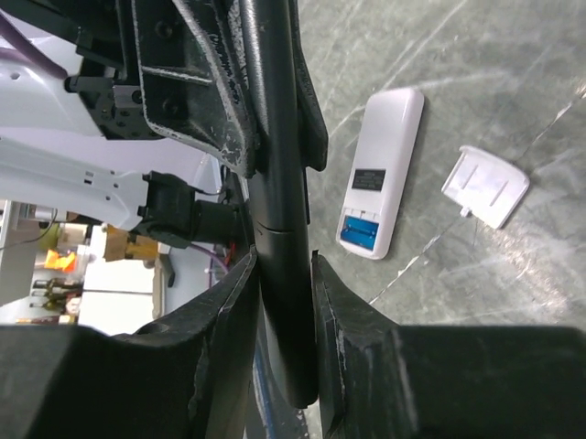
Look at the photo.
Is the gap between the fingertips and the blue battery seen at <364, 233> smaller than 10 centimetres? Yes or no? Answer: No.
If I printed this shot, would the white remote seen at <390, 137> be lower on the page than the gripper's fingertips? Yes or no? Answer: No.
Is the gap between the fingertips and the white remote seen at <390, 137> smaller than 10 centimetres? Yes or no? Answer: No.
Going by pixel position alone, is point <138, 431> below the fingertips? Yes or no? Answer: Yes.
